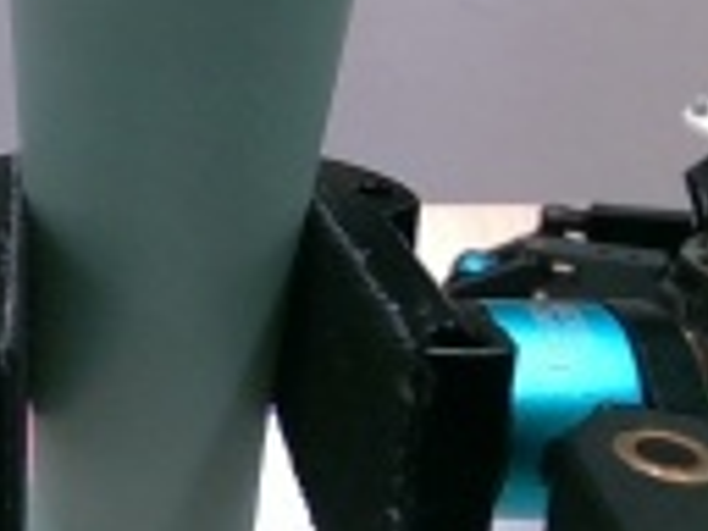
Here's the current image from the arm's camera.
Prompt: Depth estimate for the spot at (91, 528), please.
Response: 10.6 cm

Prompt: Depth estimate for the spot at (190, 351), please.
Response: 9.4 cm

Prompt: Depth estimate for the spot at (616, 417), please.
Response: 8.0 cm

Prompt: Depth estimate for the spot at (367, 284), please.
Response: 8.7 cm

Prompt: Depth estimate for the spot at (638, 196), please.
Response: 172.9 cm

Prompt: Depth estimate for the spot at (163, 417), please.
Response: 9.6 cm

